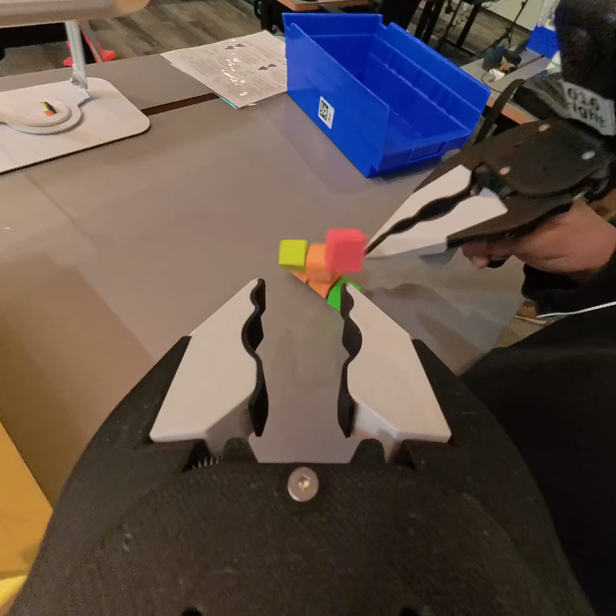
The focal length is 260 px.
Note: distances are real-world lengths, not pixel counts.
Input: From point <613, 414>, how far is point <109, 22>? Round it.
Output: about 425cm
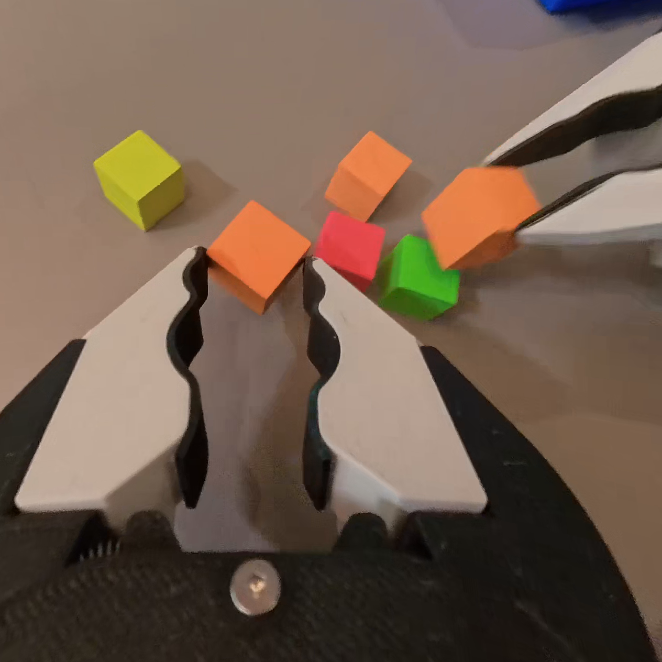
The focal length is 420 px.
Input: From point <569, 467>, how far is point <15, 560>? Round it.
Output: about 21cm
